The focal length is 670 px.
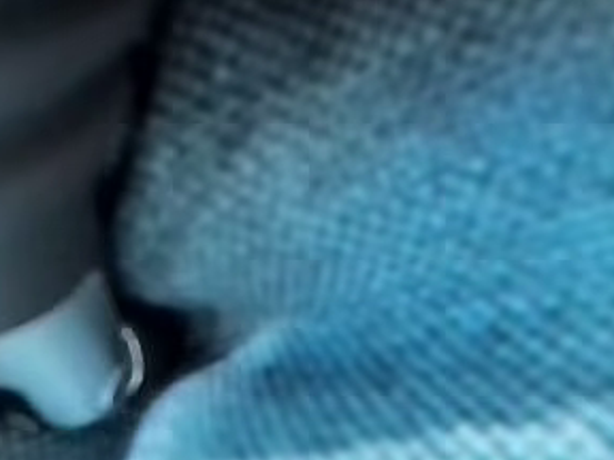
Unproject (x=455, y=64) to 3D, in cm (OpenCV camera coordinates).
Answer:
(1.4, -1.5, 6.4)

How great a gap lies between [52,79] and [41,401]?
0.139ft

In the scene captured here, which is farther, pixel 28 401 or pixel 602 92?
pixel 28 401

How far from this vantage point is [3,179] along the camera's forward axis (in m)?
0.06

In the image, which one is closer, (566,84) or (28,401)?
(566,84)

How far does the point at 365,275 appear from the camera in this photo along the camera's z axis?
0.224 feet

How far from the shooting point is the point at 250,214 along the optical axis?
0.222ft

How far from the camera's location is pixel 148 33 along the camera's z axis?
0.224ft

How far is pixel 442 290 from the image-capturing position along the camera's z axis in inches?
2.61

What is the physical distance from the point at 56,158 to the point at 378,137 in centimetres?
3.2

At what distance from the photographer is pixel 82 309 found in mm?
78

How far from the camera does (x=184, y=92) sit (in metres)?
0.07

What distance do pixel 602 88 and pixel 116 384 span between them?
6.4 centimetres

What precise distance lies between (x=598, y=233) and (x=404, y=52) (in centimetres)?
2.4

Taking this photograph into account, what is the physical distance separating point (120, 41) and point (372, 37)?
24 mm

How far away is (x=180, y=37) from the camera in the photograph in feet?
0.23

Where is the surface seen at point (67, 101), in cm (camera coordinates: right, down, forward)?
(-2.3, -1.2, 6.3)

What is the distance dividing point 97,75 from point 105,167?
1.0cm

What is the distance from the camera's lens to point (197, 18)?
69 millimetres

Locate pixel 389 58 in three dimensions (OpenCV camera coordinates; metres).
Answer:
(0.008, -0.016, 0.065)

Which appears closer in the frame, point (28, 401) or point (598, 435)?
point (598, 435)
